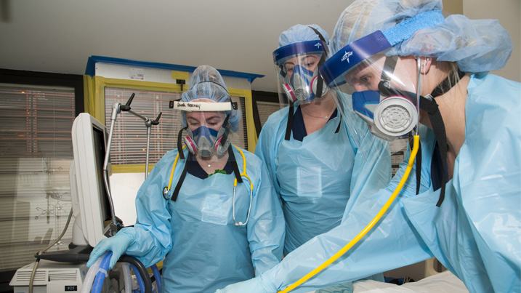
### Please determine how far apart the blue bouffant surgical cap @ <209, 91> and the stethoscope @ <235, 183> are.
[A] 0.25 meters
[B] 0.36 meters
[B]

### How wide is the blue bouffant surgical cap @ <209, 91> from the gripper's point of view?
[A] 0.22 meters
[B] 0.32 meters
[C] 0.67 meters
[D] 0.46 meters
[A]

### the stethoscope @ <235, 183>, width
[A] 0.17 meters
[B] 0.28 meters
[B]

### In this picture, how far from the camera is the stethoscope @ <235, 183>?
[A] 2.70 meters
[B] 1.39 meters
[B]

